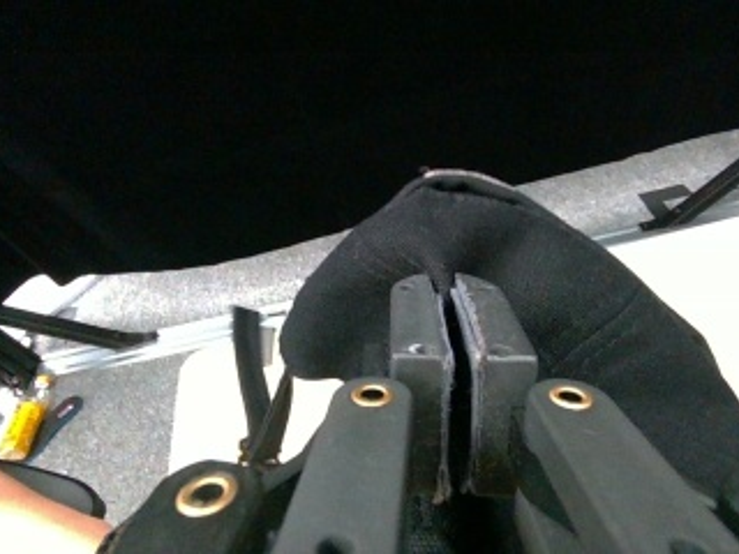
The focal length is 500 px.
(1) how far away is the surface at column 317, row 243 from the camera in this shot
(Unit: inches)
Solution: I'd say 56 in.
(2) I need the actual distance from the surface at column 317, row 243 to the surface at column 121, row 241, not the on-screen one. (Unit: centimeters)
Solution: About 49 cm.
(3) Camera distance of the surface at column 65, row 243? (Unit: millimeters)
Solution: Around 1213 mm.
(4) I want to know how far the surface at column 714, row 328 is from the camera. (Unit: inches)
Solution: 16 in.
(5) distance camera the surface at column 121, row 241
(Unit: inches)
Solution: Estimated at 48 in.
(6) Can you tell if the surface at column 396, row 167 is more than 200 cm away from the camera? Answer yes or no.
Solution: No
